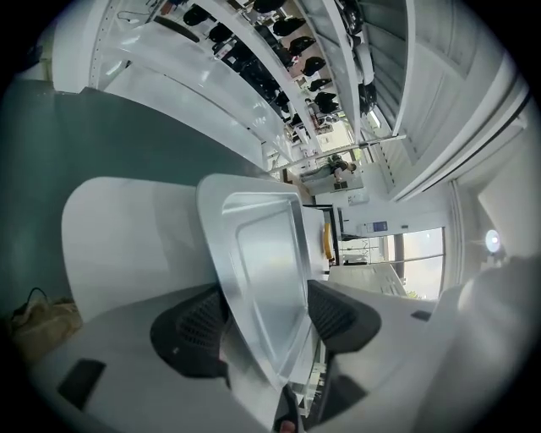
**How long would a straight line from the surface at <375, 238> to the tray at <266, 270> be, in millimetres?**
Roughly 4702 mm.

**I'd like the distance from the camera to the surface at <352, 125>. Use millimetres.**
Roughly 997 mm.

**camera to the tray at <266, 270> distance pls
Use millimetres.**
Roughly 170 mm.

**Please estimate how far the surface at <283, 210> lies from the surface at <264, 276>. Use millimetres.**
Roughly 125 mm.

